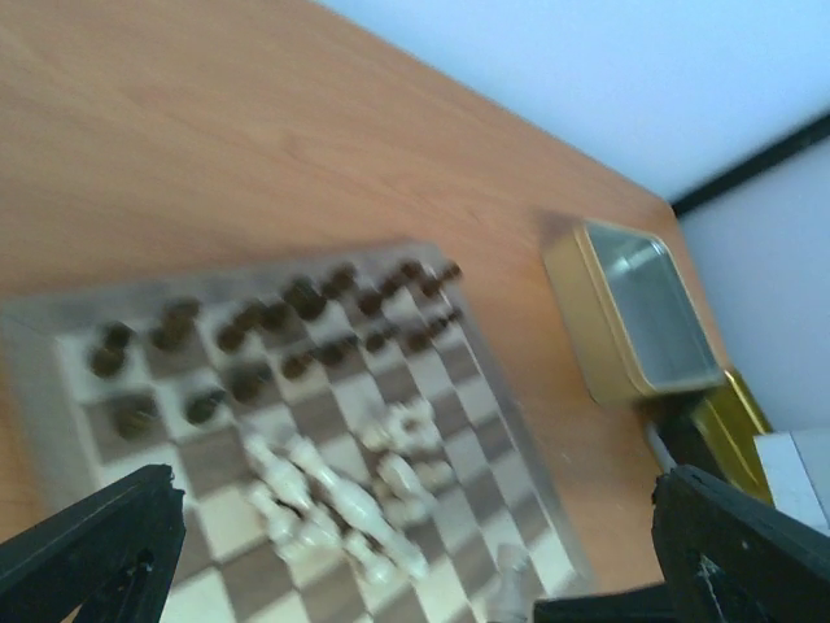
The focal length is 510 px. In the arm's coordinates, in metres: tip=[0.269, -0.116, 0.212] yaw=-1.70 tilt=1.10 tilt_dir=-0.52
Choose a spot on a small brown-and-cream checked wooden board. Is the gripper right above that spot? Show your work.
Small brown-and-cream checked wooden board: pixel (231, 578)
Going straight down, the gripper lands at: (162, 568)
Offset right in the image ≈ 0.025 m
Offset up in the image ≈ -0.005 m
Image right, in the arm's axes = (cos(yaw), sin(yaw)) = (cos(-1.70), sin(-1.70)) = (-0.129, -0.992)
Image up, in the arm's axes = (-sin(yaw), cos(yaw)) = (0.992, -0.129)
Move = offset right * image right + offset up * image up = 0.025 * (-0.129, -0.992) + (-0.005) * (0.992, -0.129) = (-0.008, -0.024) m
Target = tip + move = (0.269, -0.116) + (-0.008, -0.024) = (0.261, -0.140) m
Length of the move = sqrt((-0.008)^2 + (-0.024)^2) = 0.025 m
Lined up (within 0.02 m)? 0.025 >= 0.02, so no
